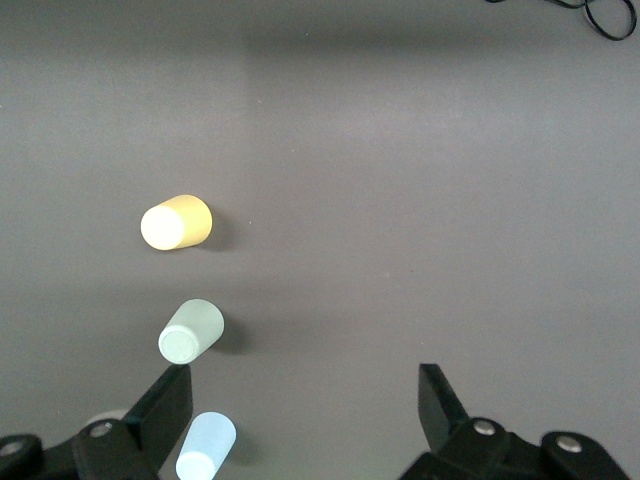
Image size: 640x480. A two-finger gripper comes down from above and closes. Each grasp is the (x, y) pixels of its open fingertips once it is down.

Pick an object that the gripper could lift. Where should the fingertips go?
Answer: [[164, 195], [186, 253]]

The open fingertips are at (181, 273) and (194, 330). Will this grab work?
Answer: No

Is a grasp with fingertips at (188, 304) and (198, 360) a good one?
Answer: Yes

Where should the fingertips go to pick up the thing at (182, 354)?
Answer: [[170, 310], [206, 357]]

